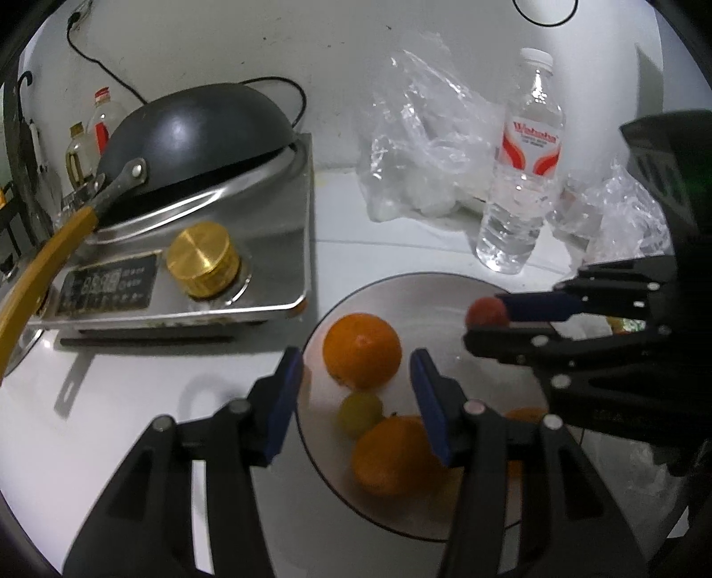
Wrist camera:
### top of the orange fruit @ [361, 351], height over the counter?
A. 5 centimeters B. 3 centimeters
A

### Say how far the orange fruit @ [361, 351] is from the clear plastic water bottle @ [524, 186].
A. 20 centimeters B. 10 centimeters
A

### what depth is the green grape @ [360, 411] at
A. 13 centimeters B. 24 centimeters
A

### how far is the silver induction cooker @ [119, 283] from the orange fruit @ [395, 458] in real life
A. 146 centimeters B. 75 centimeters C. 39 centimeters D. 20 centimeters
D

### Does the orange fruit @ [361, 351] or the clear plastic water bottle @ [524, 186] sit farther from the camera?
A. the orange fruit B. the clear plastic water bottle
B

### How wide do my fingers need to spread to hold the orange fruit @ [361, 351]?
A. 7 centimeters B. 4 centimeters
B

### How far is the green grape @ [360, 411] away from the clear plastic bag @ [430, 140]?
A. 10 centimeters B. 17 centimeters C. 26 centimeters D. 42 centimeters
C

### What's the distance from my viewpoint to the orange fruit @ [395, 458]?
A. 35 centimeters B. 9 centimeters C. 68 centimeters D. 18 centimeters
B

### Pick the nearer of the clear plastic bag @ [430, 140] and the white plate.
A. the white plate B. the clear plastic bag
A

